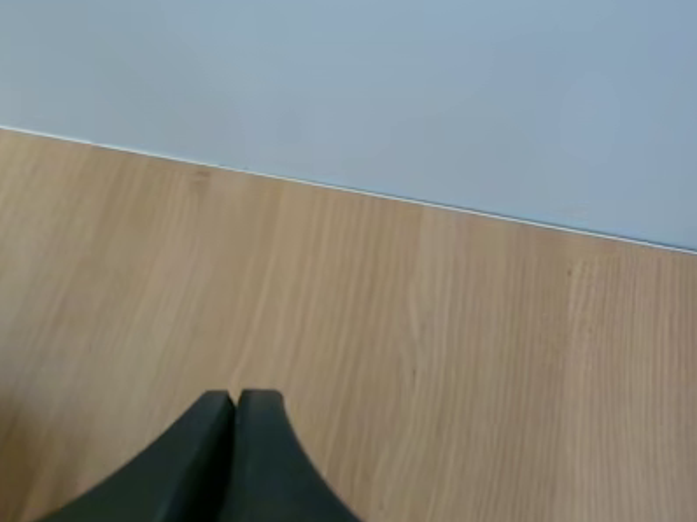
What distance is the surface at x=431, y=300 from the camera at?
36.0 cm
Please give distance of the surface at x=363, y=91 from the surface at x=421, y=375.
14.2 cm
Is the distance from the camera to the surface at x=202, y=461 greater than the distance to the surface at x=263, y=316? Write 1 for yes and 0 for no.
0
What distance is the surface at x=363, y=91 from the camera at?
31.0 cm
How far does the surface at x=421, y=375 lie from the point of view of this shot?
34.3 cm
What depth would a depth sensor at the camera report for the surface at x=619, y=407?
33.7 cm
